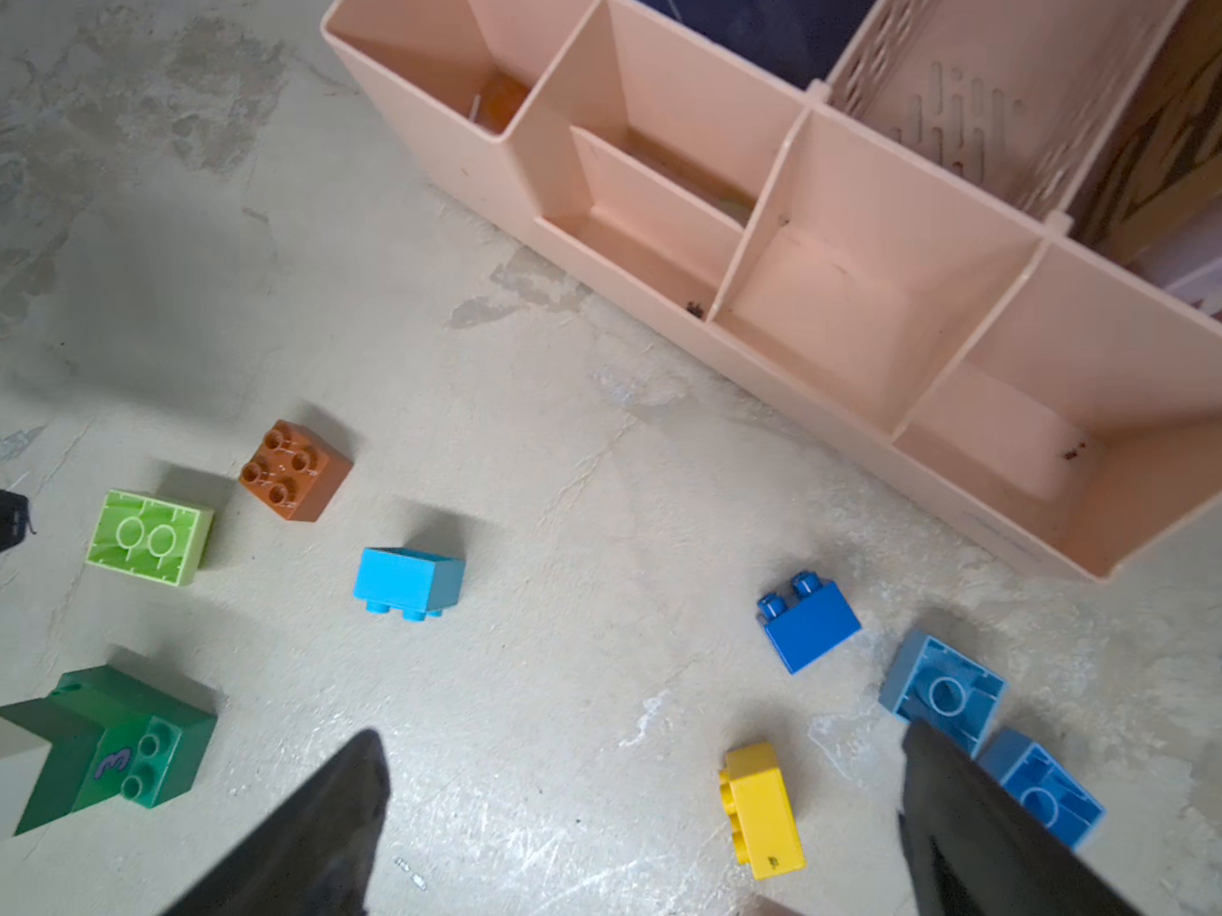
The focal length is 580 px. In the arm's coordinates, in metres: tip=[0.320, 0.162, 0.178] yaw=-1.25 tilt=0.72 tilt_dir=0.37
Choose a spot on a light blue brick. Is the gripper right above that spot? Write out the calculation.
Light blue brick: pixel (404, 579)
Going straight down, the gripper lands at: (663, 673)
Error right in the image ≈ -0.104 m
Error up in the image ≈ 0.035 m
Image right, in the arm's axes = (cos(yaw), sin(yaw)) = (cos(-1.25), sin(-1.25)) = (0.315, -0.949)
Image up, in the arm's axes = (-sin(yaw), cos(yaw)) = (0.949, 0.315)
Move = error right × image right + error up × image up = -0.104 × (0.315, -0.949) + 0.035 × (0.949, 0.315) = (0.000, 0.110) m
Target = tip + move = (0.320, 0.162) + (0.000, 0.110) = (0.320, 0.272) m
Length of the move = √(0.000² + 0.110²) = 0.110 m
Lined up (within 0.02 m)? 0.110 ≥ 0.02, so no
